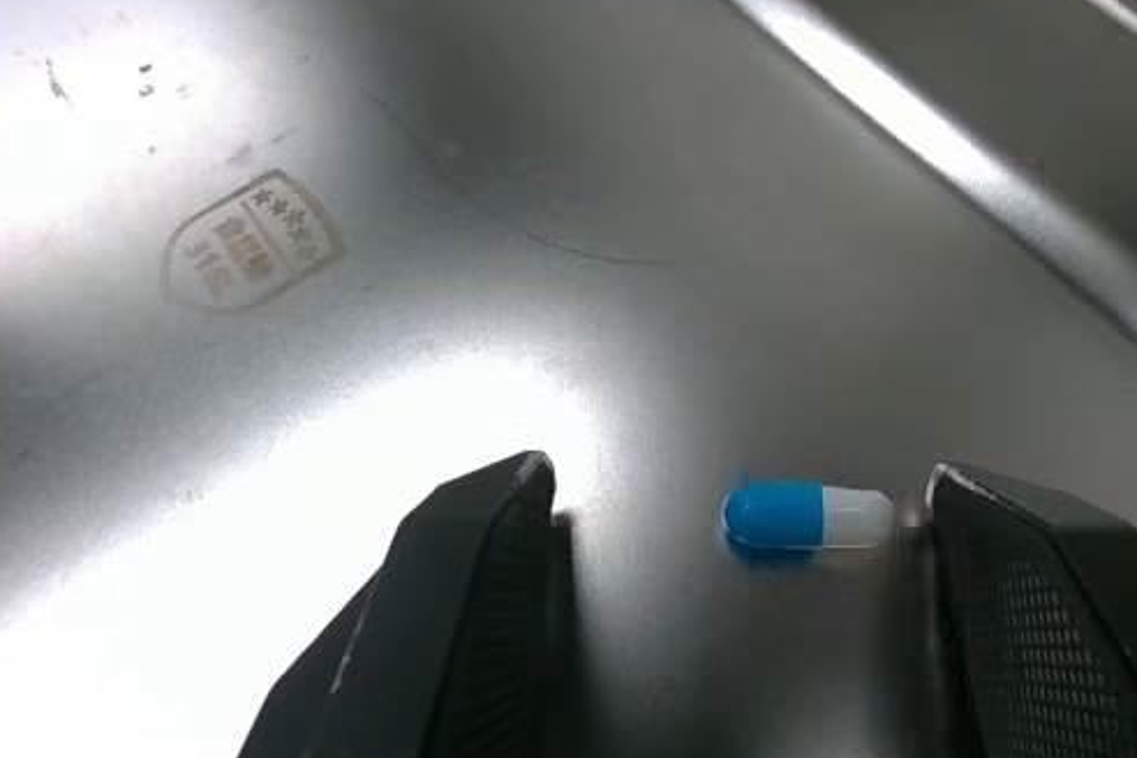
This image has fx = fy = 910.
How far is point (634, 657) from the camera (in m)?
0.10
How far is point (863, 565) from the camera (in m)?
0.11
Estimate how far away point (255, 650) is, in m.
0.10
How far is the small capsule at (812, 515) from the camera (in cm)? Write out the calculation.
Physical size ≈ 2.0 cm
Edges: (722, 515), (893, 515)
Size in pixels = 893 - 722 = 171 px
Depth = focal length × physical size / size in pixels = 910 × 2.0 / 171 = 10.6 cm
